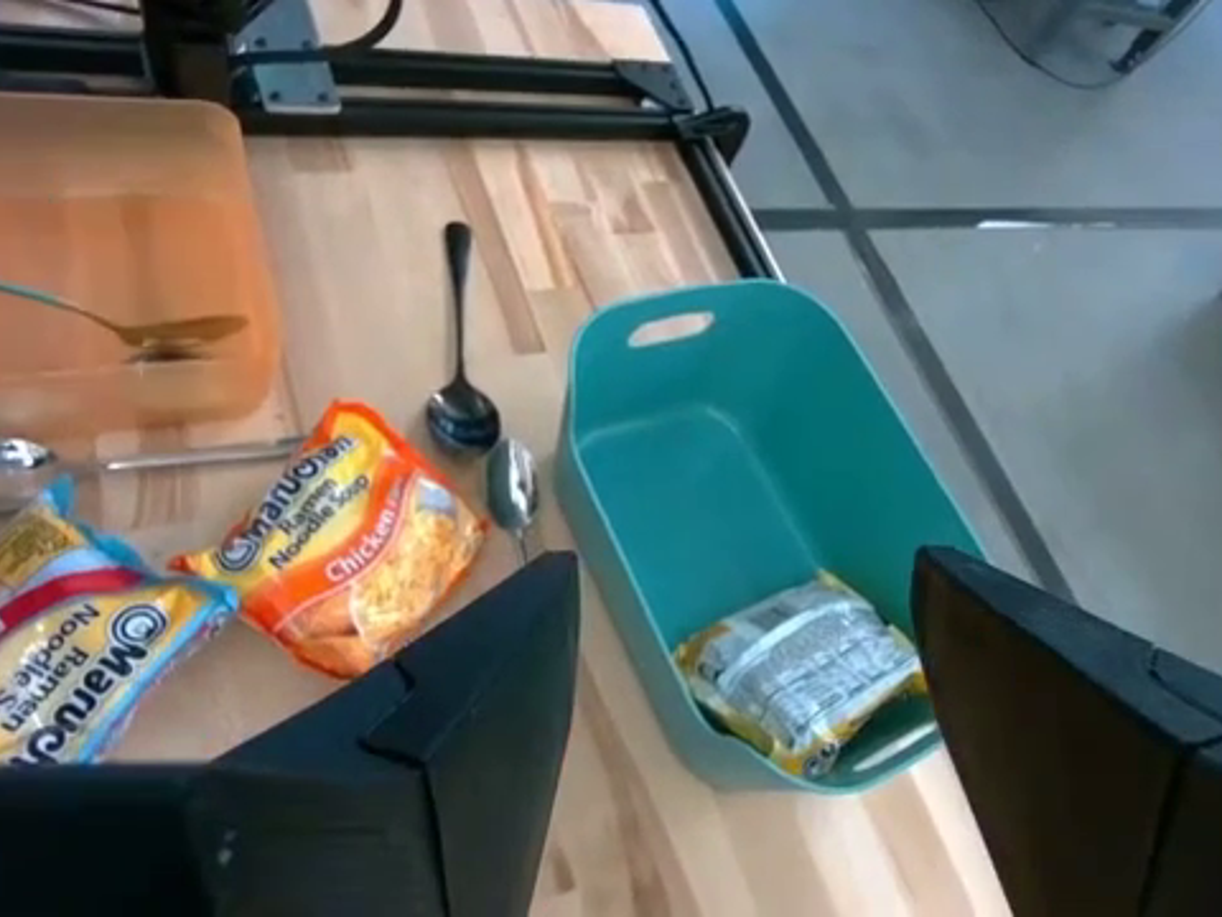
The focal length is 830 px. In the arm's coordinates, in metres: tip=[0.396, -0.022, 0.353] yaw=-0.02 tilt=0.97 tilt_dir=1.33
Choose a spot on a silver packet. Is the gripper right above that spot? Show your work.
Silver packet: pixel (798, 668)
Going straight down, the gripper lands at: (480, 879)
Offset right in the image ~ 0.146 m
Offset up in the image ~ 0.099 m
Image right, in the arm's axes = (cos(yaw), sin(yaw)) = (cos(-0.02), sin(-0.02)) = (1.000, -0.020)
Image up, in the arm's axes = (-sin(yaw), cos(yaw)) = (0.020, 1.000)
Move = offset right * image right + offset up * image up = 0.146 * (1.000, -0.020) + 0.099 * (0.020, 1.000) = (0.148, 0.096) m
New position = tip + move = (0.396, -0.022) + (0.148, 0.096) = (0.544, 0.074) m
Length of the move = sqrt(0.148**2 + 0.096**2) = 0.176 m
Lined up (within 0.02 m)? 0.176 >= 0.02, so no
